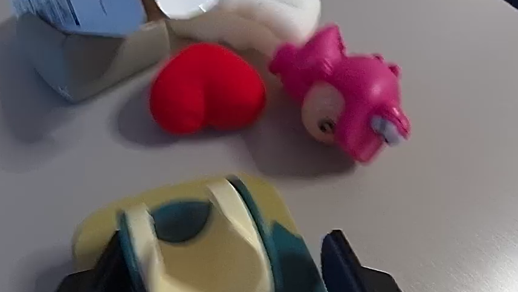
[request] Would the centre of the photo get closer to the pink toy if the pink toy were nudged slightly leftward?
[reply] yes
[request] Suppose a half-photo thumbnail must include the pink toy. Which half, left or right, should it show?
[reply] right
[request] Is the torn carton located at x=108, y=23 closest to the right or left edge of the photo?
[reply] left
